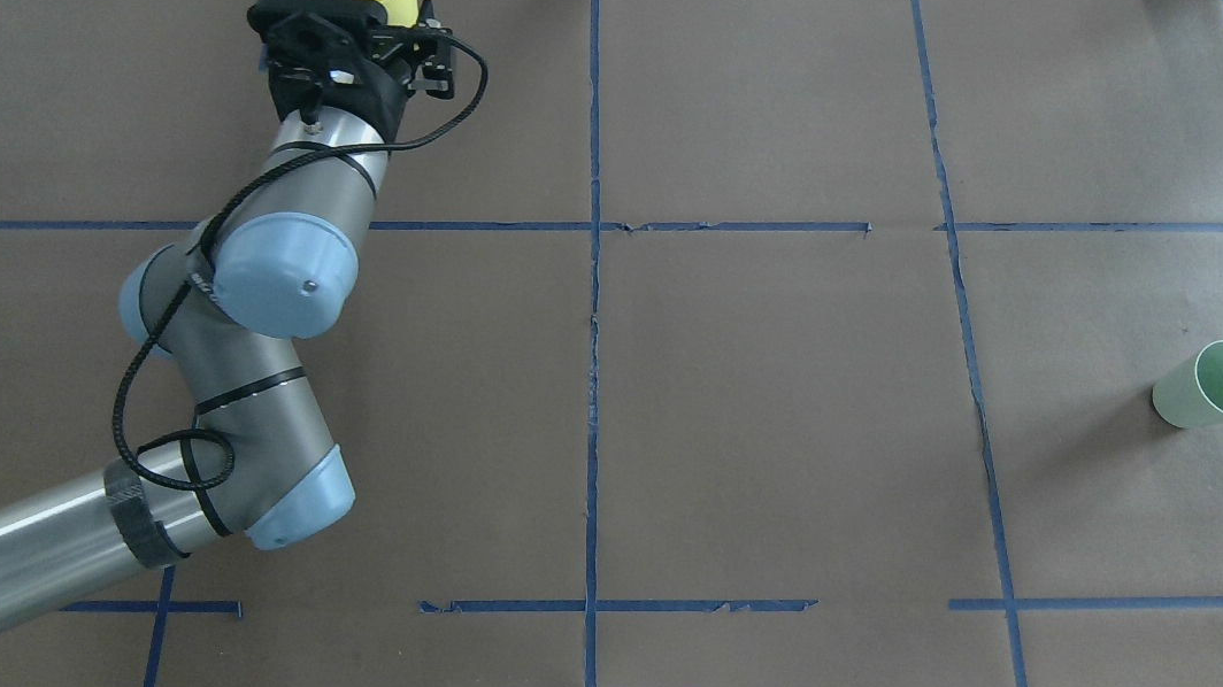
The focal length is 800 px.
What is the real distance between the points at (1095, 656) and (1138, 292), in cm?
38.6
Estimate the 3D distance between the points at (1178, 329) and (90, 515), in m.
1.00
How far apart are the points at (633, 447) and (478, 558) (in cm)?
18.5
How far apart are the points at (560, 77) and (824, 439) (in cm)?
52.2
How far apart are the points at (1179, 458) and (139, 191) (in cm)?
114.5
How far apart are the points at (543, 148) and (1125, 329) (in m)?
0.67
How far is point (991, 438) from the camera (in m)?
0.82
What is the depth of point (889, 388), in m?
0.83
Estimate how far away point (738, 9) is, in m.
1.01
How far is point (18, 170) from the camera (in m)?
0.91
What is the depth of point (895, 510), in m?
0.79
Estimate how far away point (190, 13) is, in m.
0.99
